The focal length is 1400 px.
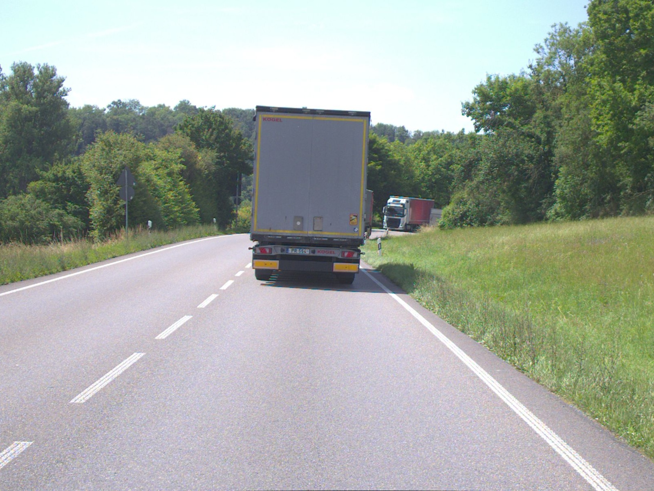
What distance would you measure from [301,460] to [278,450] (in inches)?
14.0

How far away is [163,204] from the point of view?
6905 centimetres

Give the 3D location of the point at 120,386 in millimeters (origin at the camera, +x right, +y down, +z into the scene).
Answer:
(-1786, 1213, 12161)

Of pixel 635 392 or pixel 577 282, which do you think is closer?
pixel 635 392

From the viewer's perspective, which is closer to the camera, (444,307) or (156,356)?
(156,356)

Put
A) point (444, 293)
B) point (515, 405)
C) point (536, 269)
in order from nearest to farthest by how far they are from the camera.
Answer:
point (515, 405) → point (444, 293) → point (536, 269)

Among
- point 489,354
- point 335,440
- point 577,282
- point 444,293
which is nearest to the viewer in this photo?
point 335,440

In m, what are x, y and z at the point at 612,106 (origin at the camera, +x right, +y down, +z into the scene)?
(15.89, -7.70, 77.69)

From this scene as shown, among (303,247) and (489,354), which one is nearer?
(489,354)

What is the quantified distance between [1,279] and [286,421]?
17.3 metres

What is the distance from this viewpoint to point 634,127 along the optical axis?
2954 inches

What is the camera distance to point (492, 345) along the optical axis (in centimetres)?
1696

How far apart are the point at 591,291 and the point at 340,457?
16904 mm

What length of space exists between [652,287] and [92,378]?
15.0 meters

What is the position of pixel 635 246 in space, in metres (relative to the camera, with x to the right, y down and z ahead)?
(7.68, 0.03, 34.74)

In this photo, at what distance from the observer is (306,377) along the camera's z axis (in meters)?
13.2

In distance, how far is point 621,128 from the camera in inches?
2988

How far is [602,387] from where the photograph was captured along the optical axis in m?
11.8

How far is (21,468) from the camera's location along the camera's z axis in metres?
8.26

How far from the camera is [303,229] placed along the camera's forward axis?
30.6 metres

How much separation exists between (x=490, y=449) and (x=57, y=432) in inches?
116

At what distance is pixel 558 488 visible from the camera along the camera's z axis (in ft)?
25.9

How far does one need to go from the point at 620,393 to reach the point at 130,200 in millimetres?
55706
